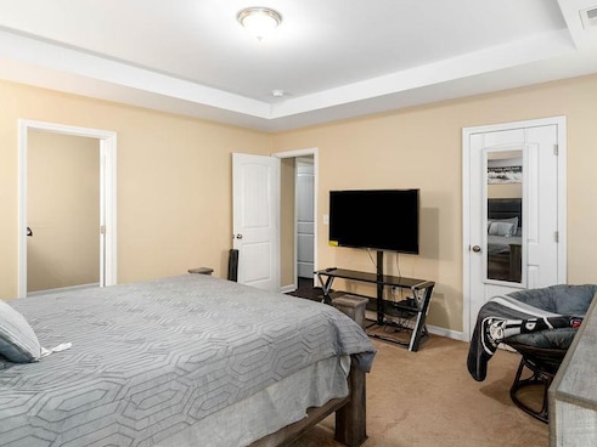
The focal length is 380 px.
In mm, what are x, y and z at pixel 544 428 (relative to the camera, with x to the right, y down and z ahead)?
(1492, 1243, 2379)

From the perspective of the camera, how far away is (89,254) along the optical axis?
19.2 feet

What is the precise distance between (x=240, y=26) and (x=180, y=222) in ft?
8.44

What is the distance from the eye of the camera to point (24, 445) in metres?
1.03

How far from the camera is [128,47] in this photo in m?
3.07

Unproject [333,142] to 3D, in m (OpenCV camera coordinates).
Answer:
(0.45, -1.04, 4.90)

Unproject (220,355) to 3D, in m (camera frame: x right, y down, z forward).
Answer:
(-0.30, 0.51, 1.51)

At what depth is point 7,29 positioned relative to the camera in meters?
2.74

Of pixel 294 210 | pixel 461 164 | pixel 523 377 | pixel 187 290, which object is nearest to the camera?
pixel 187 290

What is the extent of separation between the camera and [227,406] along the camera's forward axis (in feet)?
4.88

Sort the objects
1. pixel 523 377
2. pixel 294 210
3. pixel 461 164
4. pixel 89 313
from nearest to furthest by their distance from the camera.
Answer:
1. pixel 89 313
2. pixel 523 377
3. pixel 461 164
4. pixel 294 210

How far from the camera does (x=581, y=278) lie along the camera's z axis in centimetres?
325

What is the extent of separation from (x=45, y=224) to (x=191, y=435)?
17.1 feet

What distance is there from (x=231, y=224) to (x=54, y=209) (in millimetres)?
2617

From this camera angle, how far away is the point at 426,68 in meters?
3.44

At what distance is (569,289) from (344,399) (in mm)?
1968

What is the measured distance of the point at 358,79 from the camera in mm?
3841

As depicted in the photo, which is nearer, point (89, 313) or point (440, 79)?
point (89, 313)

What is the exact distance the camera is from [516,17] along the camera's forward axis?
2576 mm

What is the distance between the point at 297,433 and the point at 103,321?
109 centimetres

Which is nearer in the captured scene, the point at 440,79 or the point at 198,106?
the point at 440,79

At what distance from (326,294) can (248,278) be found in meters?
1.36

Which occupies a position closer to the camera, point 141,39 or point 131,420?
point 131,420
